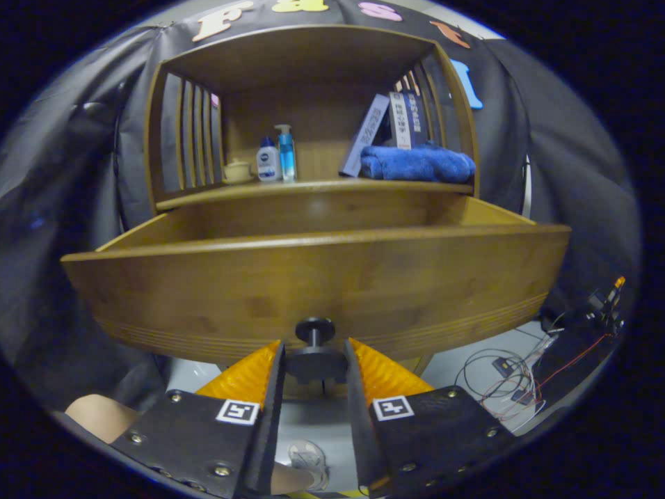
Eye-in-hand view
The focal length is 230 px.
Tell me the distance between the camera and the spot at pixel (323, 277).
A: 0.04 m
B: 0.07 m
C: 0.13 m
C: 0.13 m

Tell me the distance between the camera and the lotion bottle located at (268, 159).
A: 0.53 m
B: 0.28 m
A: 0.53 m

Tell me the distance between the camera and the countertop located at (316, 185).
A: 0.68 m
B: 0.31 m
B: 0.31 m

Tell me the distance between the camera and the folded towel located at (417, 163).
A: 0.30 m
B: 0.42 m
C: 0.59 m
D: 0.21 m
A: 0.30 m

Tell me the distance between the camera and the small pot located at (237, 172).
A: 2.30 m
B: 0.53 m
C: 4.81 m
D: 1.10 m
B: 0.53 m

